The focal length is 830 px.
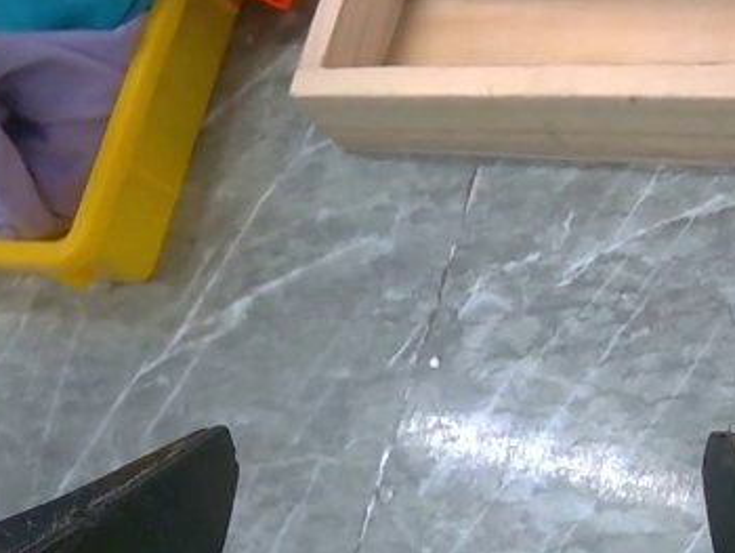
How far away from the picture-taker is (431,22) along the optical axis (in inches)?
17.87

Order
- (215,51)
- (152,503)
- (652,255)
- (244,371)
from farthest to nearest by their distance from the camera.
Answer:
(215,51)
(244,371)
(652,255)
(152,503)

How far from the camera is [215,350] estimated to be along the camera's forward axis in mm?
443

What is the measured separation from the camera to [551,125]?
36.2cm

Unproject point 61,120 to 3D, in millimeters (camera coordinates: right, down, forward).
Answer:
(-156, -79, 462)

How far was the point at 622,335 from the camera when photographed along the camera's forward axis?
0.337 meters

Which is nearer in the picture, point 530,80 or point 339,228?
point 530,80

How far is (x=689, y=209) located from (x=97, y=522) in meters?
0.301

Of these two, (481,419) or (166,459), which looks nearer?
(166,459)

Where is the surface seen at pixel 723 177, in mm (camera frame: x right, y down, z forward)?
(153, -43, 343)

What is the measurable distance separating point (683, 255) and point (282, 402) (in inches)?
7.93

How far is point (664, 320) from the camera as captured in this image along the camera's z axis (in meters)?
0.330

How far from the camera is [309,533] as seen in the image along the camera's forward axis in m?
0.373

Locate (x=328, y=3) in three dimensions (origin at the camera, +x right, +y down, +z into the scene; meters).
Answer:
(-0.017, -0.134, 0.427)

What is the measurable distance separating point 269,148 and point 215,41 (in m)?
0.080

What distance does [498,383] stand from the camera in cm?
35.6

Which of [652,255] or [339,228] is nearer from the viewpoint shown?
[652,255]

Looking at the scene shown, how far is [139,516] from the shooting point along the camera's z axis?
0.377ft

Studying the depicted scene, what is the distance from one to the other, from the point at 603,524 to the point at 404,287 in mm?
150

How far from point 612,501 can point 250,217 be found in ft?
0.831

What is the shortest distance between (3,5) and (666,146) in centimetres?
35.3

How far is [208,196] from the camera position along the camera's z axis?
49.1 cm

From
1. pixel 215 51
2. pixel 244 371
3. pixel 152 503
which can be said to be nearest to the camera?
pixel 152 503
